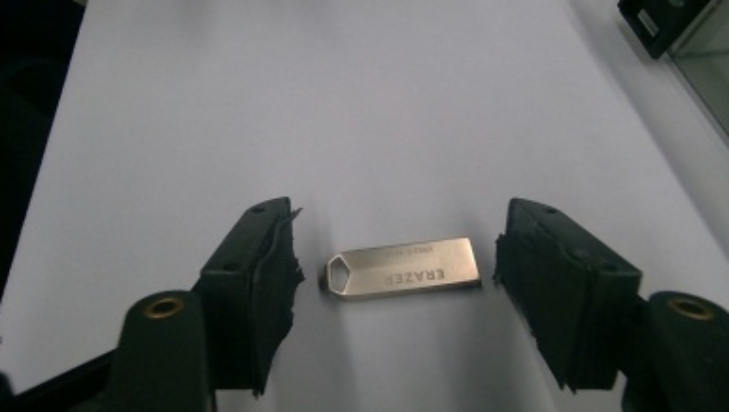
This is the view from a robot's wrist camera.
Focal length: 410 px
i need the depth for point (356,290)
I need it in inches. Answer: around 4.1 inches
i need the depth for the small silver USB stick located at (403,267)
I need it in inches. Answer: around 4.2 inches
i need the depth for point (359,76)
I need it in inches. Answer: around 5.5 inches
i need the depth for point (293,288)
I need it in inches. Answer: around 4.0 inches
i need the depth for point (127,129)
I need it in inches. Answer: around 5.1 inches
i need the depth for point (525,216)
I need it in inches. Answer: around 3.3 inches
